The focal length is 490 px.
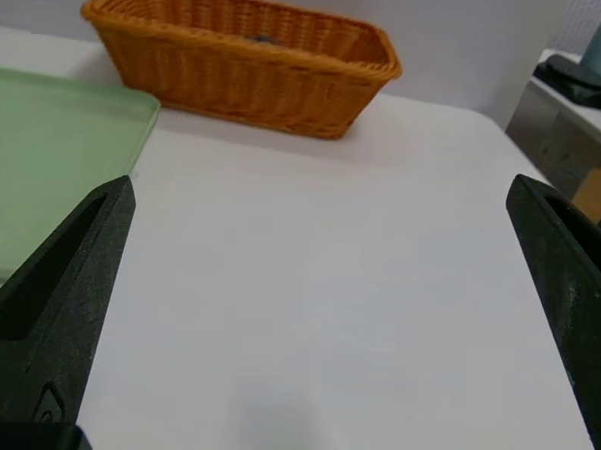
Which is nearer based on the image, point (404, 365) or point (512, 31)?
point (404, 365)

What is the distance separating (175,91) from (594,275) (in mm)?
425

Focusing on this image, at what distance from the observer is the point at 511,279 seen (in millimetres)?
354

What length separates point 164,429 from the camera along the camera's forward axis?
212 mm

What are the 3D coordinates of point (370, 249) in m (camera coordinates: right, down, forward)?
(0.049, 0.017, 0.348)

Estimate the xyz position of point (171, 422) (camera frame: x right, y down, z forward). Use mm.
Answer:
(-57, 87, 215)

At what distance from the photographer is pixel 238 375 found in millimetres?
241

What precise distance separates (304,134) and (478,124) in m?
0.253

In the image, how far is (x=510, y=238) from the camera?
1.313 ft

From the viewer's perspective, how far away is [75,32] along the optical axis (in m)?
0.579

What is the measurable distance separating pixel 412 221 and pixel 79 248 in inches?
12.78

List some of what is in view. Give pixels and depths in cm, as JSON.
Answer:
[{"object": "orange basket", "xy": [243, 80], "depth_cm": 43.3}]

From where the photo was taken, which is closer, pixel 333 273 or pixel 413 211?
pixel 333 273

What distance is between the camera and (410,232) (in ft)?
1.236

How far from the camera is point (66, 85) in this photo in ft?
1.461

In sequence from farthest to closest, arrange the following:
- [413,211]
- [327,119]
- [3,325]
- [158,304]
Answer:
[327,119] → [413,211] → [158,304] → [3,325]

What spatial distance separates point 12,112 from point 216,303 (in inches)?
10.43

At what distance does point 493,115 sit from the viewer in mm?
657
